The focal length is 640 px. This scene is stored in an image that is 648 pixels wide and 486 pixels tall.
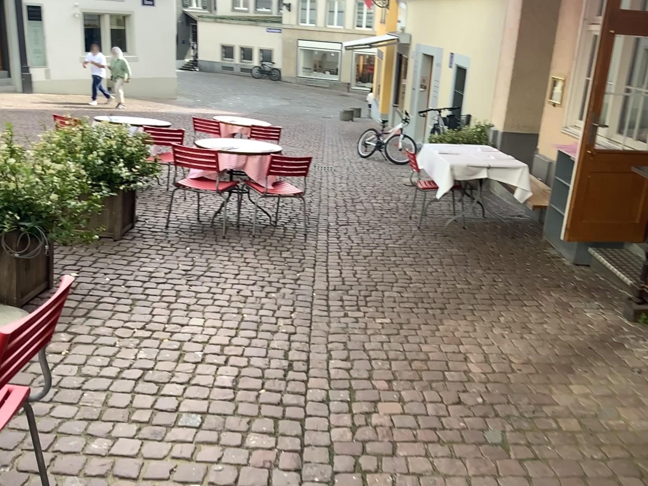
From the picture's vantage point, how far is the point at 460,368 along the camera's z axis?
3.18 metres

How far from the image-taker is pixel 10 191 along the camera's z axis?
341 cm

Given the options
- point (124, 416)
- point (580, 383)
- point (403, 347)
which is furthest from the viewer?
point (403, 347)

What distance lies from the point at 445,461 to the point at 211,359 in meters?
1.28

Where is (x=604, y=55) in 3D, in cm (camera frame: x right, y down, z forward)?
(202, -135, 456)

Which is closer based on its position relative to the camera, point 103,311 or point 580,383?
point 580,383

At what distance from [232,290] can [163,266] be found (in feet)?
2.14

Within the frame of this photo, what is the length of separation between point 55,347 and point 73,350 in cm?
8

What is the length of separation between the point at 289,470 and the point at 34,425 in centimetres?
86

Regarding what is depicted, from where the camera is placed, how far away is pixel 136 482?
2153 millimetres

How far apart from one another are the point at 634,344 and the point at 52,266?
11.2 feet

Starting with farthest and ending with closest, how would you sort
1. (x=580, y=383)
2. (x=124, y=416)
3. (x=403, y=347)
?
(x=403, y=347), (x=580, y=383), (x=124, y=416)

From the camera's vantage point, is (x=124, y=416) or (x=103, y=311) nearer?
(x=124, y=416)

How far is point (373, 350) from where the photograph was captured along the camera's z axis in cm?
338

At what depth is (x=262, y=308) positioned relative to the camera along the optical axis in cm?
391

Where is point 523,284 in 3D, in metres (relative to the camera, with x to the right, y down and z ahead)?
(1.46, 0.30, 4.65)

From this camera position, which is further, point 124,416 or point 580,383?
point 580,383

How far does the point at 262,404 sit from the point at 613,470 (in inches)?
55.2

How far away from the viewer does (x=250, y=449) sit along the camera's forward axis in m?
2.41

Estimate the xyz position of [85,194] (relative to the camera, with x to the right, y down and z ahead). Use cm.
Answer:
(-150, -31, 405)

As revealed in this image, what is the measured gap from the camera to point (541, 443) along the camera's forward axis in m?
2.52

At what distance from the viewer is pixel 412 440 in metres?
2.52

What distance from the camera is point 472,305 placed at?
4151mm
